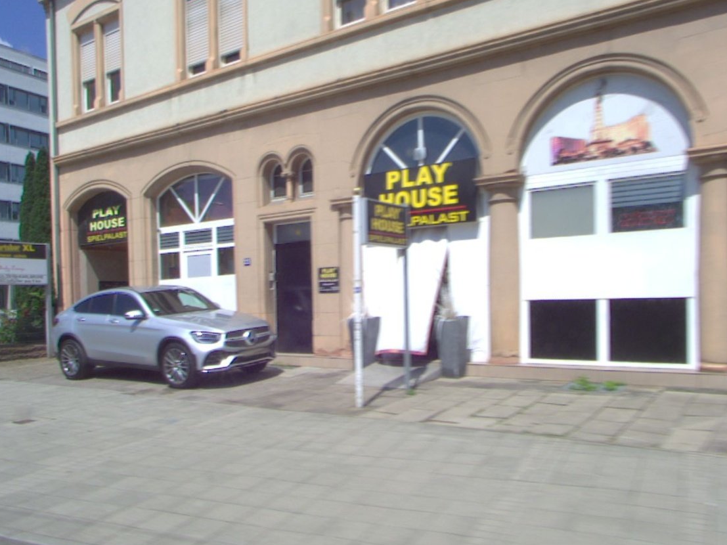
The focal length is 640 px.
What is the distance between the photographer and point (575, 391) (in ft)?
28.1

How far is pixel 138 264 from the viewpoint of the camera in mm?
14897

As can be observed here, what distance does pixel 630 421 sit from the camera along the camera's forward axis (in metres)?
6.77

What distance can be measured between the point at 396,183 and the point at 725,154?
4.82 metres

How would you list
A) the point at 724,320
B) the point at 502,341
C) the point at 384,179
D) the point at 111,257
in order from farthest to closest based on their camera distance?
the point at 111,257 > the point at 384,179 > the point at 502,341 > the point at 724,320

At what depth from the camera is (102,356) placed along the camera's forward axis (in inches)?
441

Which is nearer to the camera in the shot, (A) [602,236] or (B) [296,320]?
(A) [602,236]

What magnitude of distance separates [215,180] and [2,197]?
156ft

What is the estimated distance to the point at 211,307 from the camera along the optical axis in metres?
11.8

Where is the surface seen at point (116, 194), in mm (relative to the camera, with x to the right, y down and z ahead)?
(-6114, -1836, 15950)

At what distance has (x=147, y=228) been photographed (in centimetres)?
1480

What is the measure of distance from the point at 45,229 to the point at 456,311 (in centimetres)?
1232

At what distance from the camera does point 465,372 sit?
388 inches

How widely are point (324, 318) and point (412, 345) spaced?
7.42 ft

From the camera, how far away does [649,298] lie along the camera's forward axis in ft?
29.0

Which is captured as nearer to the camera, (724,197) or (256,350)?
(724,197)

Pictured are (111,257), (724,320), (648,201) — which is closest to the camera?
(724,320)

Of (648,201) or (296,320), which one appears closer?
(648,201)

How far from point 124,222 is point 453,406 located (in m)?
10.8

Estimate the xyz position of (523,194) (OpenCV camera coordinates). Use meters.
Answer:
(2.41, -1.12, 9.93)

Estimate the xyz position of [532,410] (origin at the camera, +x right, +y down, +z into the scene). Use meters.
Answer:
(1.97, 1.55, 7.48)

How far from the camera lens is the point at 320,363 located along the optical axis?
1165 centimetres

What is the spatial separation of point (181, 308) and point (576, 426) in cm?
806
